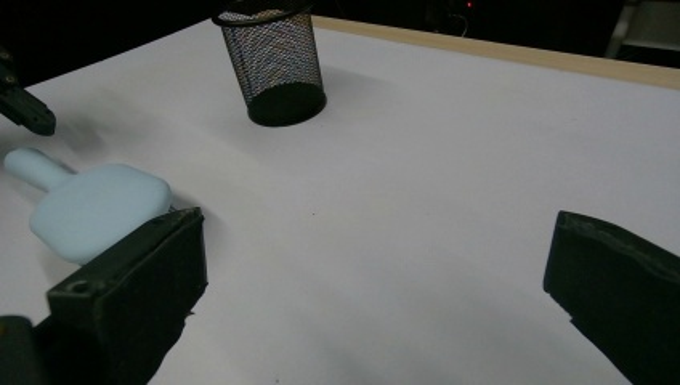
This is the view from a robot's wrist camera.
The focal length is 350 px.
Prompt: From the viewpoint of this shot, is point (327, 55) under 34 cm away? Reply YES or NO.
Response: NO.

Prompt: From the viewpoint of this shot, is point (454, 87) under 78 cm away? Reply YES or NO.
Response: YES.

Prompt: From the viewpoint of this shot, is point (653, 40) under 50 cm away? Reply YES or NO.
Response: NO.

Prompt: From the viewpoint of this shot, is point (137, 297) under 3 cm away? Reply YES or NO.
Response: NO.

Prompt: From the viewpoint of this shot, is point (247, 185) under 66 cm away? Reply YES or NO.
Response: YES.

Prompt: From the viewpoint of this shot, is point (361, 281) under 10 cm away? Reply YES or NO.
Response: NO.

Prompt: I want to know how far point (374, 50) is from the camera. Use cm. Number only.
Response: 44.8

